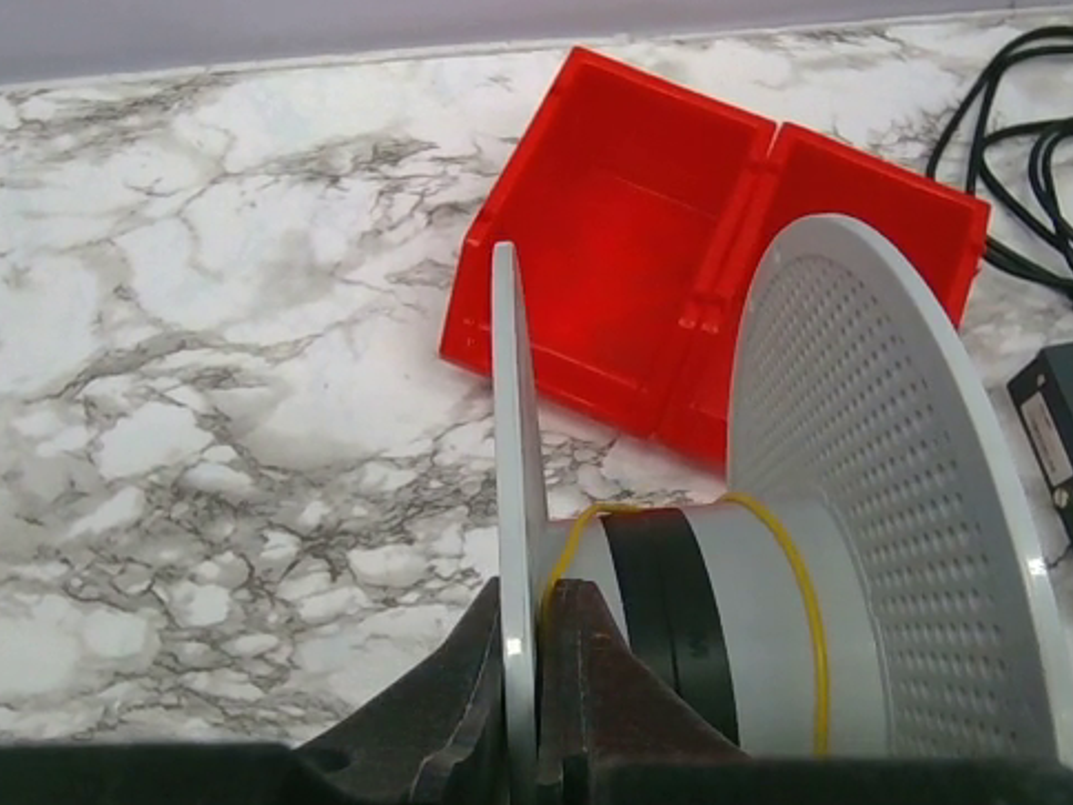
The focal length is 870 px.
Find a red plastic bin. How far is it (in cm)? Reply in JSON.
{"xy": [646, 194], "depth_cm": 53.3}
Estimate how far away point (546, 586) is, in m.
0.15
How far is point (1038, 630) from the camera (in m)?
0.11
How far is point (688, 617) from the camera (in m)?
0.17
